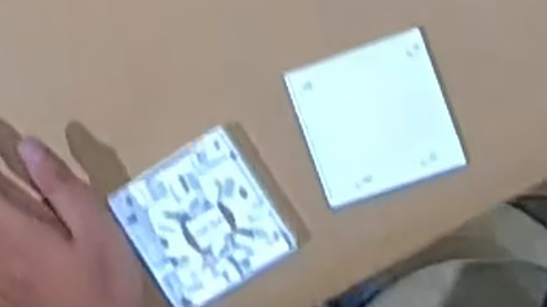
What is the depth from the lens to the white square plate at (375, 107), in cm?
60.6
